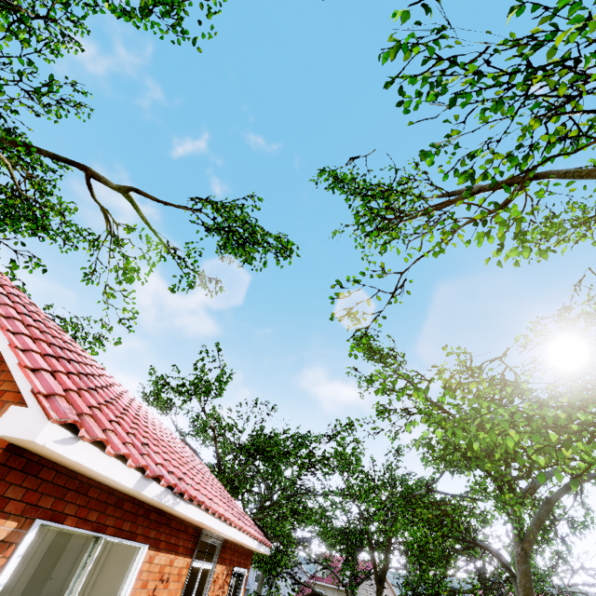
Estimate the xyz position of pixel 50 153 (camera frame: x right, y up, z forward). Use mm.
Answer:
(-7843, 4594, 9453)

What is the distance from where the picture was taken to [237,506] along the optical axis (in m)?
13.3

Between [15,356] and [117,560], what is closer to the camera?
[15,356]

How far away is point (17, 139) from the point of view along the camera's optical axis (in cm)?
631

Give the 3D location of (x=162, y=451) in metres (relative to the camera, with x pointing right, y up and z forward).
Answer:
(-3.26, -3.68, 7.16)

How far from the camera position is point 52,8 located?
19.1 feet

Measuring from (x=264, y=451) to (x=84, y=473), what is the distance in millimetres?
17393

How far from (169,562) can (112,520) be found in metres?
2.75

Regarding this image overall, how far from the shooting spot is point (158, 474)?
4898 mm

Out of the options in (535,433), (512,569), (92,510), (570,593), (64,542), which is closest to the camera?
(535,433)

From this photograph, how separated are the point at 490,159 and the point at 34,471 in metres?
7.44

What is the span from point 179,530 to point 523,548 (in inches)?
416

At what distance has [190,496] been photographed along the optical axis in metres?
5.97

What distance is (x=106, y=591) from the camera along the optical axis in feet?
22.7

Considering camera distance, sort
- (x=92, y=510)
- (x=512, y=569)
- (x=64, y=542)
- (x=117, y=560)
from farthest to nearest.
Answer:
(x=512, y=569), (x=64, y=542), (x=117, y=560), (x=92, y=510)

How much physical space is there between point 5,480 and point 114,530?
2.43 m

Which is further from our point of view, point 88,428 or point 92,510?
point 92,510

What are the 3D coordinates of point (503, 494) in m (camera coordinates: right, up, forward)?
(6.12, -5.87, 8.88)

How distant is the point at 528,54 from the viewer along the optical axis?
321 centimetres

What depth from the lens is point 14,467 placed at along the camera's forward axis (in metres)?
3.44

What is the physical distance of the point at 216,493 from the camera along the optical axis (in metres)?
10.0

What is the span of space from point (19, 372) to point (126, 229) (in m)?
9.38
